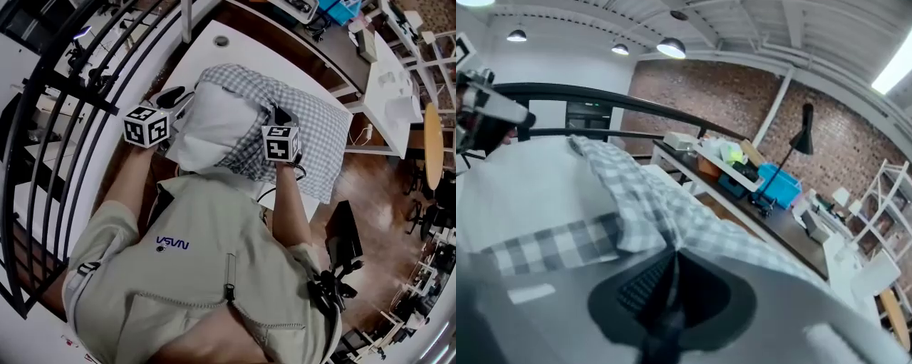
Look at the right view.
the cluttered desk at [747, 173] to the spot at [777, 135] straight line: 2.2 metres
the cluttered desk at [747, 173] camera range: 0.6 metres
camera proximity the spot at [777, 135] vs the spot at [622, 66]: The spot at [777, 135]
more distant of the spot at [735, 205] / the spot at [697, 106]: The spot at [697, 106]
